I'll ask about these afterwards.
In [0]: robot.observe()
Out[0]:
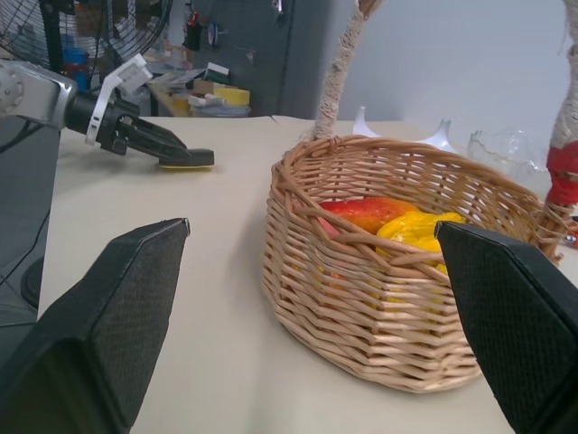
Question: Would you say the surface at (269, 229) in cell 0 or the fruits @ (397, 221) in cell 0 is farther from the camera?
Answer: fruits @ (397, 221) in cell 0

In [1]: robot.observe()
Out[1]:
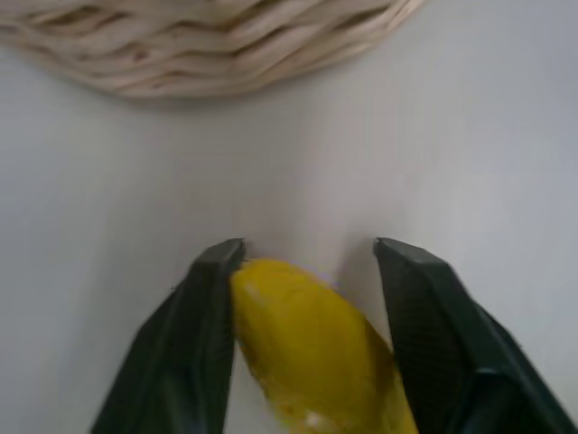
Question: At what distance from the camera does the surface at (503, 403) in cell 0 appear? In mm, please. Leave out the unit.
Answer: 69

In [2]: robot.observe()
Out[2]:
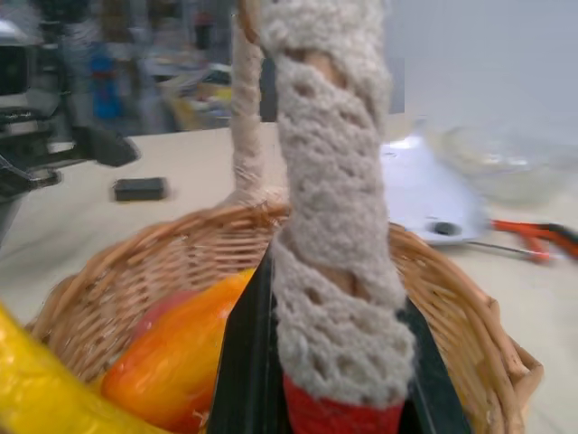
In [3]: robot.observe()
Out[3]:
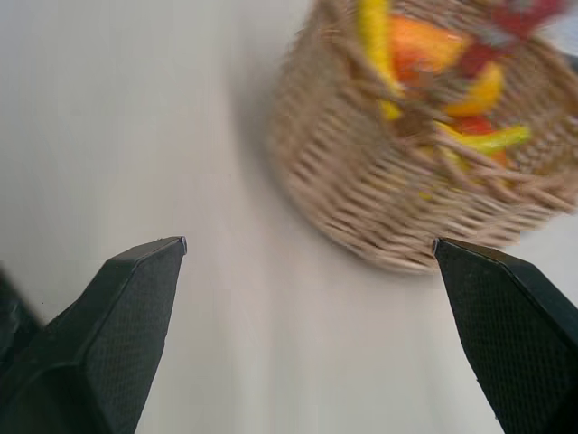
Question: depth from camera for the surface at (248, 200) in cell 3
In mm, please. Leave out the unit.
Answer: 229

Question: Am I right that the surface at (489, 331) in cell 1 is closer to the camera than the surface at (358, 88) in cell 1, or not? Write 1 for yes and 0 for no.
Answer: 1

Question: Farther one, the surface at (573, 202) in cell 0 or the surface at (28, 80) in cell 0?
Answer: surface at (28, 80) in cell 0

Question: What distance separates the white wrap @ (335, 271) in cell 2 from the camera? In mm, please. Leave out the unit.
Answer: 59

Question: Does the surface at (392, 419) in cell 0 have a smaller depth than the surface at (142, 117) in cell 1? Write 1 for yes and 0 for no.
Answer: 0

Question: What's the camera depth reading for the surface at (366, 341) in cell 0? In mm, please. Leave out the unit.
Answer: 198

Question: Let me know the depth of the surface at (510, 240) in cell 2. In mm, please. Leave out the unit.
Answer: 372

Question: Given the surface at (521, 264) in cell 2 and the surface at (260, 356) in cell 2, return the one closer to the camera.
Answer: surface at (260, 356) in cell 2

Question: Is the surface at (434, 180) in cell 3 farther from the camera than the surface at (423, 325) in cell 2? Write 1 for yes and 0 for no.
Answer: 1

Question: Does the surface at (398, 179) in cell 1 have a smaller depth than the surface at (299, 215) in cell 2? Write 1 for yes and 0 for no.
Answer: 0

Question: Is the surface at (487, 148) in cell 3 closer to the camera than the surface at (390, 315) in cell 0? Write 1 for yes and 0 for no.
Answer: 0

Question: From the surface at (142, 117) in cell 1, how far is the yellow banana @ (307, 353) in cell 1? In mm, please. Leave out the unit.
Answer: 81

